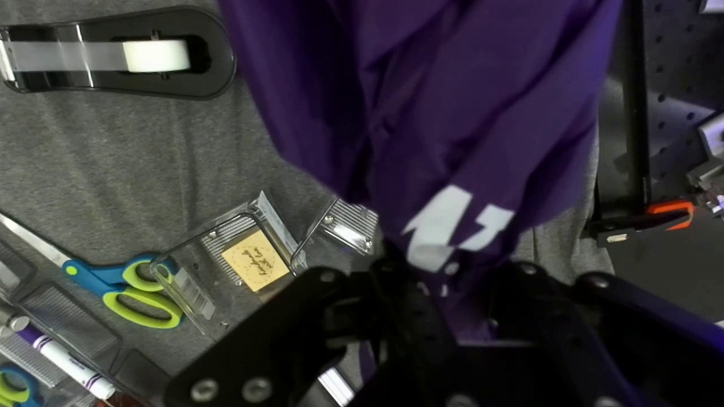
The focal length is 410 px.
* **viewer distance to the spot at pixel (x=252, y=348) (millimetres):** 91
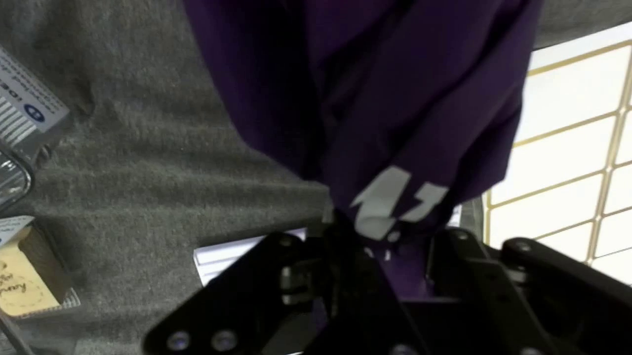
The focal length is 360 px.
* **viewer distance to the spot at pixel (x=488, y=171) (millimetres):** 114
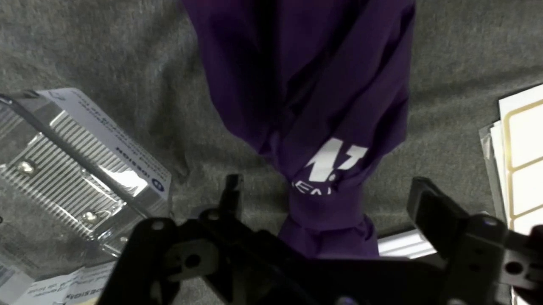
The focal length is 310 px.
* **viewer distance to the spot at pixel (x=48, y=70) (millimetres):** 186
